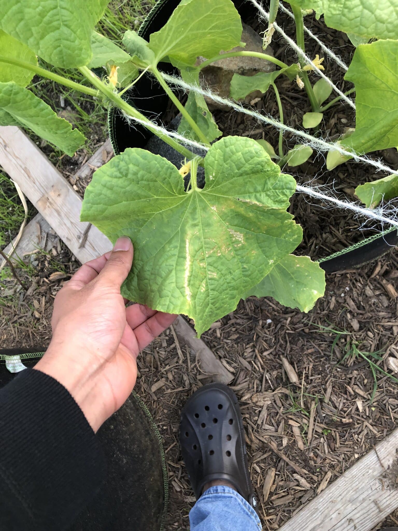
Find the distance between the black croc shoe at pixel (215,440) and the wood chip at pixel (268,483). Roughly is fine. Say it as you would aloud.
eleven centimetres
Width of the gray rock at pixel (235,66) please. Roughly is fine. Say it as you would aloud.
twelve centimetres
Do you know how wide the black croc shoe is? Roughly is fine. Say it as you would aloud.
eleven centimetres
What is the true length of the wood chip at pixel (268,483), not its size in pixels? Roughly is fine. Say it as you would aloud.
six centimetres
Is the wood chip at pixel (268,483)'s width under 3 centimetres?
yes
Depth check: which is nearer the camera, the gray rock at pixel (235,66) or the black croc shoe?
the gray rock
